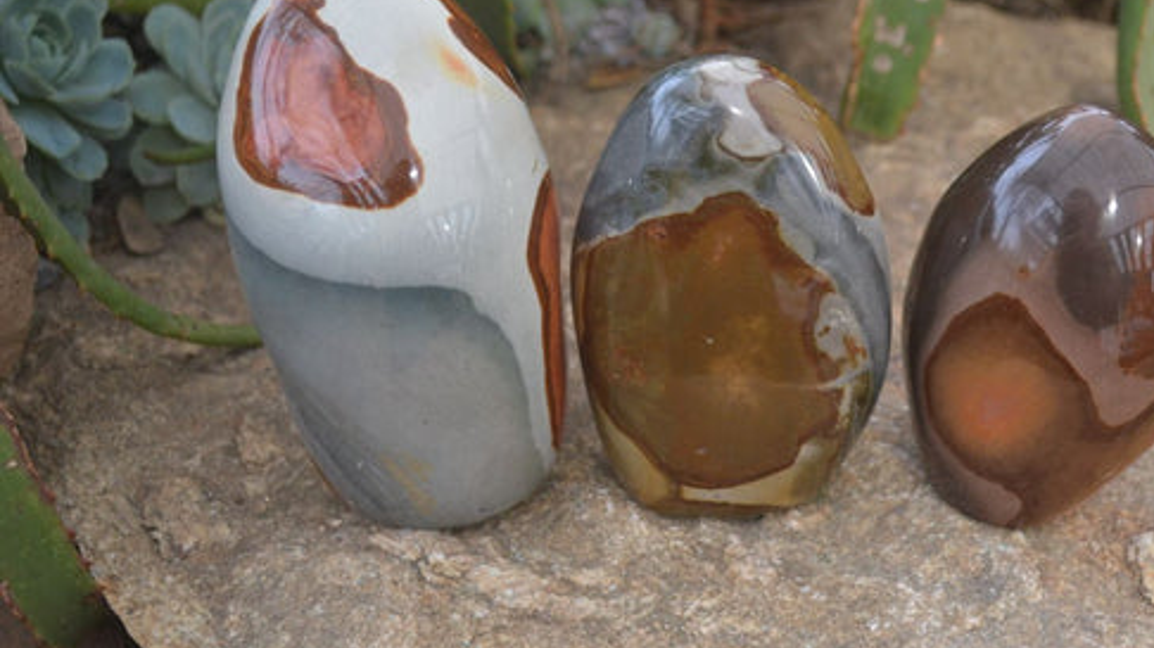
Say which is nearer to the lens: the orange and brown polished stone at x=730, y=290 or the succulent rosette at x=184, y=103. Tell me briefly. Going with the orange and brown polished stone.
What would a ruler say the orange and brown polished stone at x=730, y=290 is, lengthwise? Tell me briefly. I'd guess 9.6 centimetres.
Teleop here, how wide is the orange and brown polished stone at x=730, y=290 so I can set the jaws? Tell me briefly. My estimate is 6.6 centimetres.
